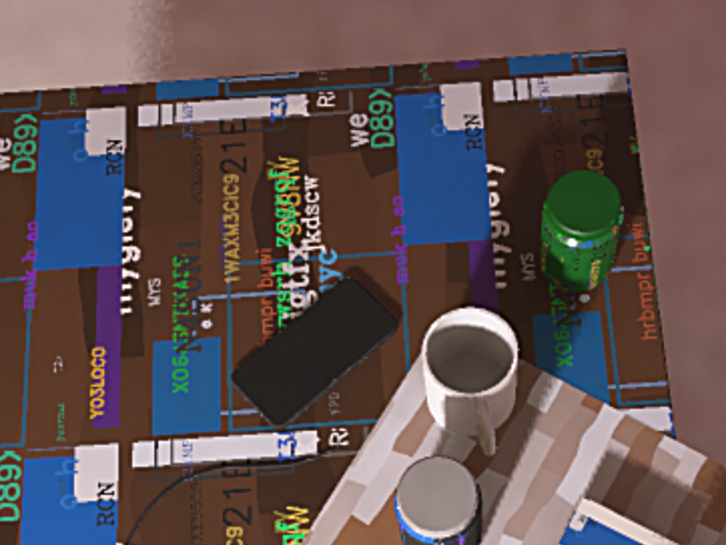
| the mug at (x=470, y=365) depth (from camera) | 129cm. |
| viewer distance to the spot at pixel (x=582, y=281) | 129cm. |
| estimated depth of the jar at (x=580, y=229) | 121cm. |
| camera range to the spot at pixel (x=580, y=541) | 119cm. |
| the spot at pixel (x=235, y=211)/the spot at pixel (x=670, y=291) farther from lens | The spot at pixel (x=670, y=291). |
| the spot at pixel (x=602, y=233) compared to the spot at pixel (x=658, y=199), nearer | The spot at pixel (x=602, y=233). |
